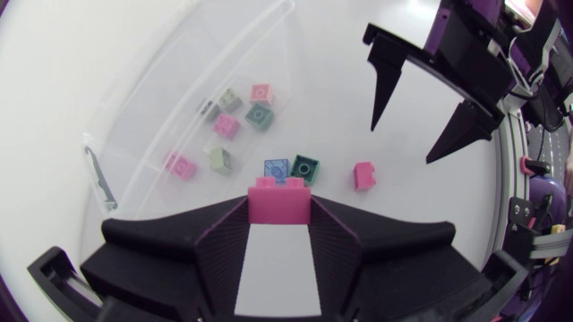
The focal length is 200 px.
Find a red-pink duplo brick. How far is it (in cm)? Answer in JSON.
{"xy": [279, 199], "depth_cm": 10.0}
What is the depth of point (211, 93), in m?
0.148
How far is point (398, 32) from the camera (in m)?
0.331
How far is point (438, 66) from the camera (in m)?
0.115
